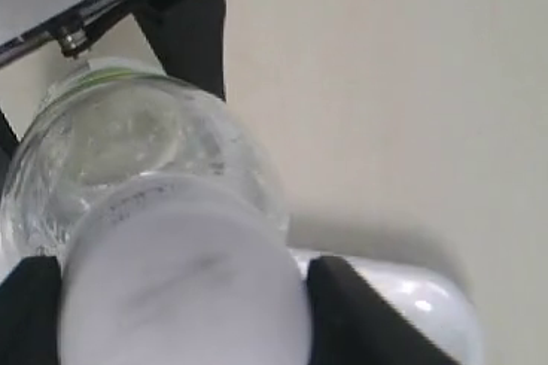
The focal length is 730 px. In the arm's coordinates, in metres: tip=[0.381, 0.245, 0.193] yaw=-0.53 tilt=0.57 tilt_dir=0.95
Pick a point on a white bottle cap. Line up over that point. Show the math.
White bottle cap: at (182, 332)
Where the gripper would land: (141, 283)
Offset right in the image ≈ -0.003 m
Offset up in the image ≈ -0.001 m
Image right, in the arm's axes = (cos(yaw), sin(yaw)) = (cos(-0.53), sin(-0.53)) = (0.863, -0.506)
Image up, in the arm's axes = (-sin(yaw), cos(yaw)) = (0.506, 0.863)
Move = offset right * image right + offset up * image up = -0.003 * (0.863, -0.506) + (-0.001) * (0.506, 0.863) = (-0.003, 0.001) m
Goal = tip + move = (0.381, 0.245) + (-0.003, 0.001) = (0.378, 0.246) m
Length of the move = sqrt((-0.003)^2 + 0.001^2) = 0.003 m
Lined up before the move (within 0.02 m)? 0.003 < 0.02, so yes
